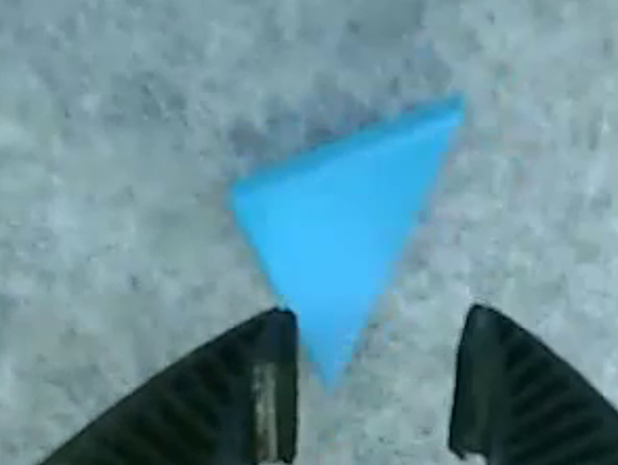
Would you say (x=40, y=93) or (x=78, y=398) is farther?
(x=78, y=398)

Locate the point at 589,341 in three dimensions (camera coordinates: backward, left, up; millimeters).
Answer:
(-148, -44, -17)

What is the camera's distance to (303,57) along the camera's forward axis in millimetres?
128

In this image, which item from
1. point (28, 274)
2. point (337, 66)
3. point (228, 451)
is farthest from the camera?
point (28, 274)

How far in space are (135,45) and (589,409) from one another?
0.244ft

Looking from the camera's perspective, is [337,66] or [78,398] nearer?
[337,66]

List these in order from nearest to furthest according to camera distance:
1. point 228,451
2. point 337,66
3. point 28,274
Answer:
1. point 228,451
2. point 337,66
3. point 28,274

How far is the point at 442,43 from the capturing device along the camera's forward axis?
12.5 cm

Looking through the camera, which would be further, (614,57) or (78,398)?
(78,398)

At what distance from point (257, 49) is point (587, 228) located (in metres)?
0.055

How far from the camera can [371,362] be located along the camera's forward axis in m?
0.153

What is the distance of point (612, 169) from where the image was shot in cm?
13.3

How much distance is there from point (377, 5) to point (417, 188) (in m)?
0.025

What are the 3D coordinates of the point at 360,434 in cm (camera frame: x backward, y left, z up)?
(-16.1, -0.9, -3.3)

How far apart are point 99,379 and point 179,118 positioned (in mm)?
50

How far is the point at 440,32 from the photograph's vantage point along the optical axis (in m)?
0.124

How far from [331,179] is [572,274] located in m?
0.042

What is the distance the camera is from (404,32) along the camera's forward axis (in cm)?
12.5

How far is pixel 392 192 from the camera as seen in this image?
129 millimetres

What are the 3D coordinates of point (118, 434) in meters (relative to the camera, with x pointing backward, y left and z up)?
(-0.101, 0.020, -0.021)

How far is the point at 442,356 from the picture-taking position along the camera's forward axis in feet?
0.497

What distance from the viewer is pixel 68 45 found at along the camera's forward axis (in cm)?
12.9

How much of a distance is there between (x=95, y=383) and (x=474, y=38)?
8.3 centimetres
